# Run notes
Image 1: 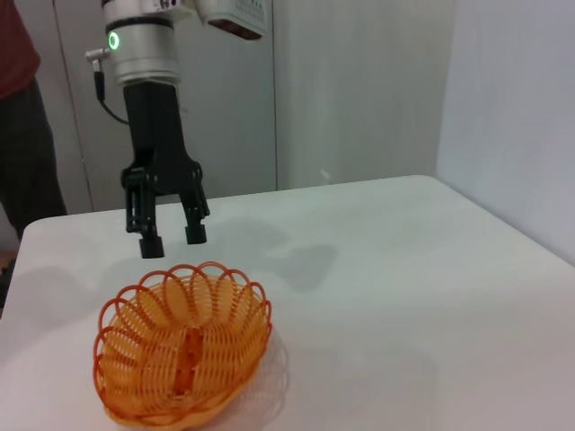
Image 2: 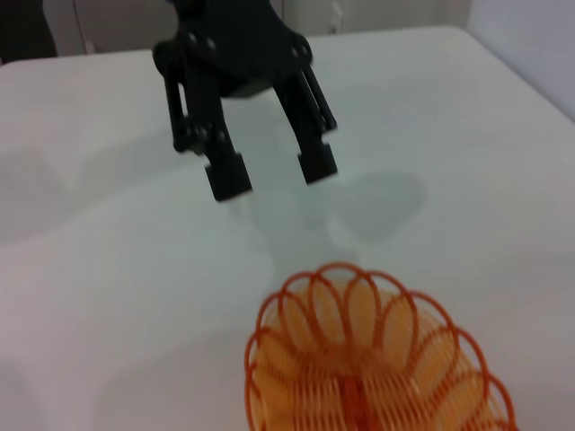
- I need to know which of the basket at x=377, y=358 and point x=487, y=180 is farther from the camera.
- point x=487, y=180
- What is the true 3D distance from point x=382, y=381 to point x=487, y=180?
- 0.27 m
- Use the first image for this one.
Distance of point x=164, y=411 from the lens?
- 0.38 m
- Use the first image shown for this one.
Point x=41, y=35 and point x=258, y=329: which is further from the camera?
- point x=41, y=35
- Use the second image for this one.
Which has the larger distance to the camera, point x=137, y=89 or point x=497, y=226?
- point x=137, y=89
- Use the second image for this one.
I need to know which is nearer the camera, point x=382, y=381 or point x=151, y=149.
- point x=382, y=381
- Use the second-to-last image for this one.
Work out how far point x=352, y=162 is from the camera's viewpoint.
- 1.33 m
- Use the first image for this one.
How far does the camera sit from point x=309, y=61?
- 1.52 m
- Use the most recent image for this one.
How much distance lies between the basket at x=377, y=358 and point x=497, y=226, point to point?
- 0.20 m
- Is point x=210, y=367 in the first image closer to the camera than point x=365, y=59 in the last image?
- yes
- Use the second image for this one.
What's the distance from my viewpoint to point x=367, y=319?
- 0.35 m
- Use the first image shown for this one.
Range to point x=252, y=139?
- 2.01 m
